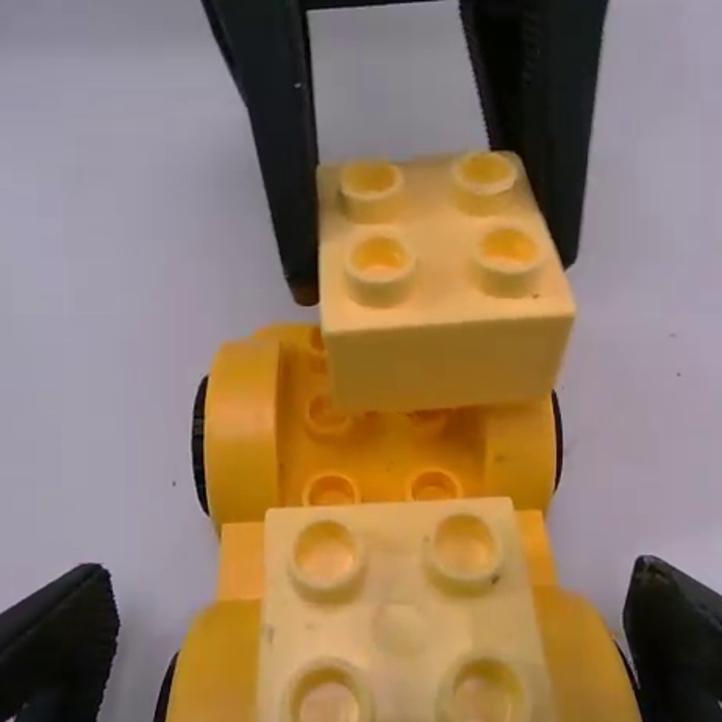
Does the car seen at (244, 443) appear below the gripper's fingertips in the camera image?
No.
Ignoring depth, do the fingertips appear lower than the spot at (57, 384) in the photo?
Yes.
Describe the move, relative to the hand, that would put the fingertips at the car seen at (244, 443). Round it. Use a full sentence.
The displacement from the fingertips to the car seen at (244, 443) in the end-effector frame is 2cm to the left, 2cm up and 1cm forward.
